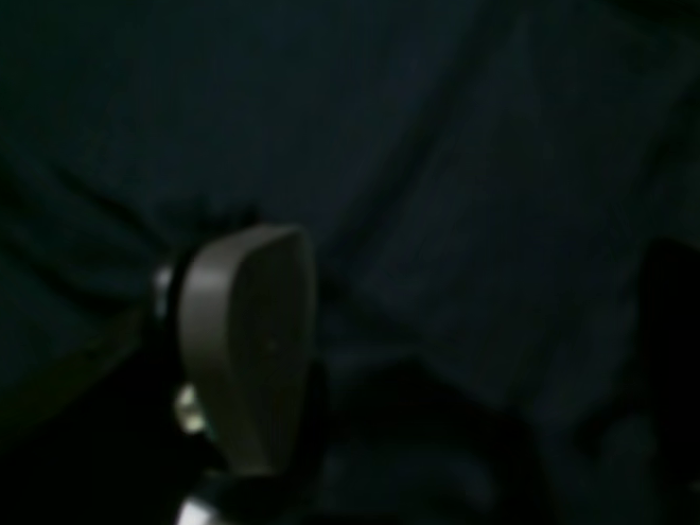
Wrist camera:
**At what distance from the camera does the spot at pixel (256, 170) appear?**
10.0 inches

**At what distance from the camera does the spot at pixel (362, 191) appear?**
10.0 inches

**At what distance from the camera does the spot at pixel (383, 320) appear?**
9.7 inches

**At what distance from the camera does the spot at pixel (435, 294) appear?**
9.9 inches

**At what distance from the camera does the spot at pixel (402, 161) appear?**
10.3 inches

**At what distance from the camera does the spot at pixel (629, 7) appear?**
12.3 inches

**quick q: the spot at pixel (267, 28) under 20 inches from the cam?**
yep

